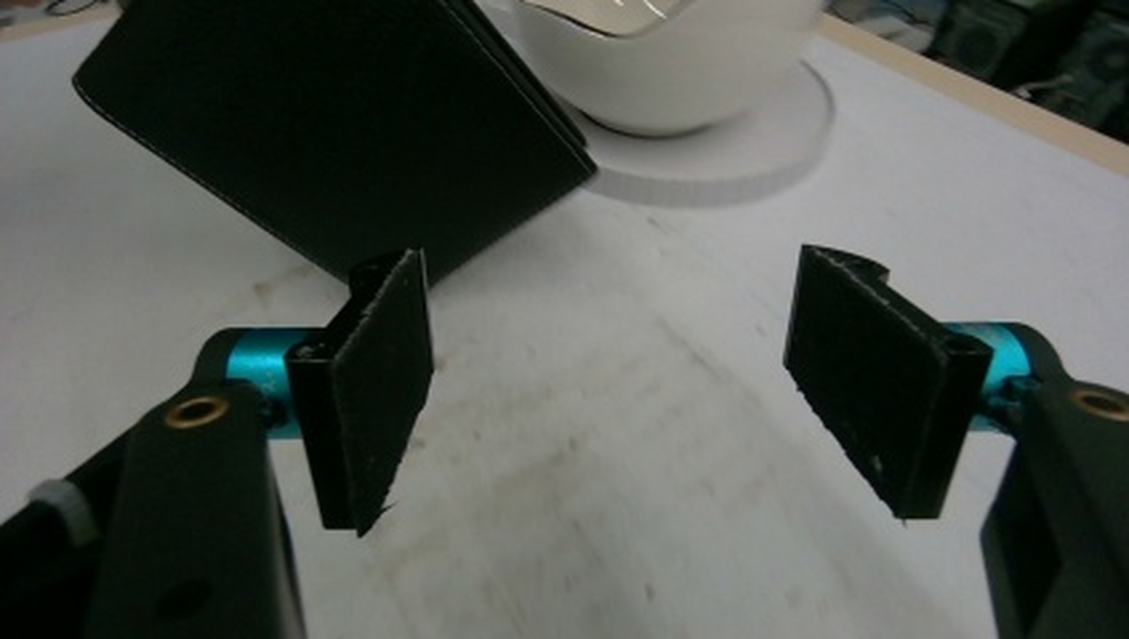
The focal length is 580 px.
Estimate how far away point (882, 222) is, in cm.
25.1
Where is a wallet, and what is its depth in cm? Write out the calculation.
Location: (355, 113)
Edge pixels: (137, 141), (581, 141)
Apparent size = 581 − 137 = 444 px
Real size ≈ 13.0 cm
Depth = focal length × real size ÷ apparent size = 580 × 13.0 ÷ 444 = 17.0 cm
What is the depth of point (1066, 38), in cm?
119.4
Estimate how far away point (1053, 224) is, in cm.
25.0
